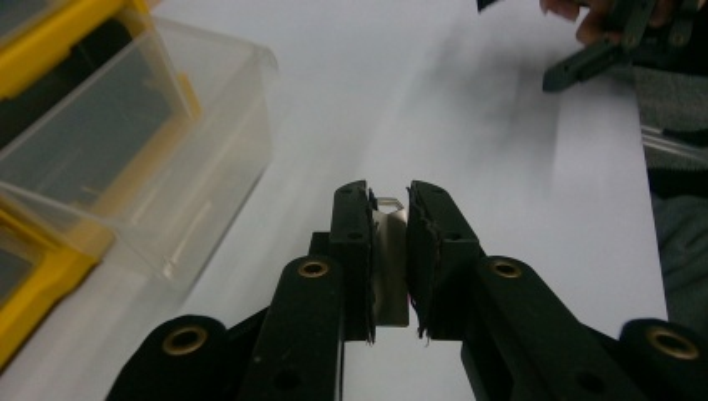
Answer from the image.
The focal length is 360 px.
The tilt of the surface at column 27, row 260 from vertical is 1 deg.
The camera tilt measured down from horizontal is 56 deg.
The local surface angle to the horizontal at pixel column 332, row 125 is 0 deg.
